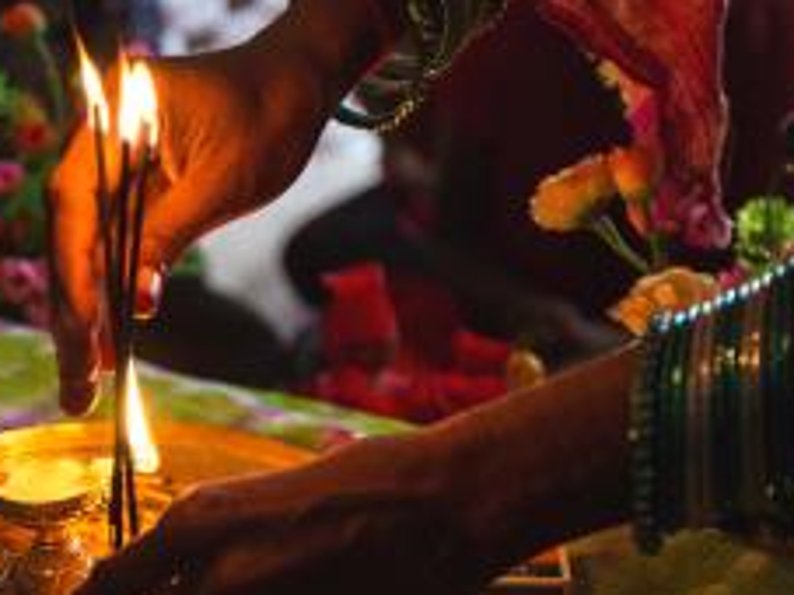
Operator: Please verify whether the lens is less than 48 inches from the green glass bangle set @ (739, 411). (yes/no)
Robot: yes
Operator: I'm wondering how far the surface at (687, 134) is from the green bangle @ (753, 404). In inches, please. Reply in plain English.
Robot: ~12.3 inches
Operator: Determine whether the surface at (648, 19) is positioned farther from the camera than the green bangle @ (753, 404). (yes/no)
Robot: yes
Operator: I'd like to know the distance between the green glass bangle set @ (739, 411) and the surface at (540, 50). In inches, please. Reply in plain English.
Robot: Estimated: 43.1 inches.
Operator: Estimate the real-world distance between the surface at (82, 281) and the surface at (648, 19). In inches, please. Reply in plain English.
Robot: approx 11.1 inches
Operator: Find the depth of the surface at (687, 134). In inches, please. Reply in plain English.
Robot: Around 41.4 inches.
